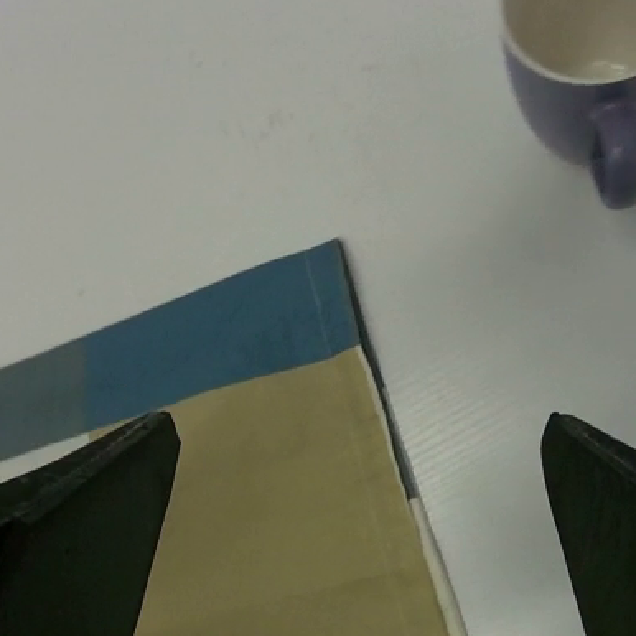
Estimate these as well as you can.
Operator: From the tips of the fingers, how far is it to the purple mug near 607,27 in mm? Number only.
Robot: 260
